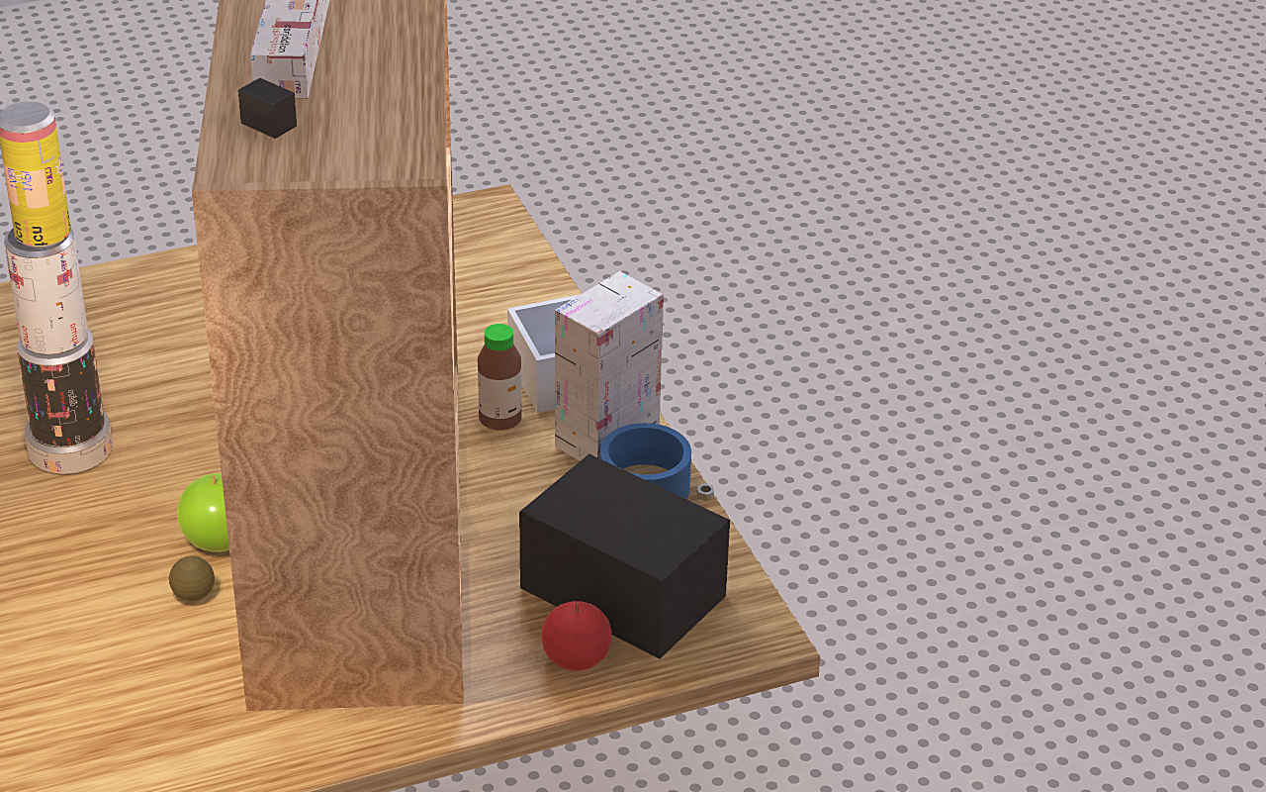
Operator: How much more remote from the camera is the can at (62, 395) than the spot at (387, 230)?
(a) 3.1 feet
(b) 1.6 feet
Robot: (b) 1.6 feet
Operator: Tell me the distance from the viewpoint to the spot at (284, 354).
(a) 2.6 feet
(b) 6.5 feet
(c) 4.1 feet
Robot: (b) 6.5 feet
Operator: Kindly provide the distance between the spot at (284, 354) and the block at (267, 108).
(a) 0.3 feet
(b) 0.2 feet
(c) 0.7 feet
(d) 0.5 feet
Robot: (c) 0.7 feet
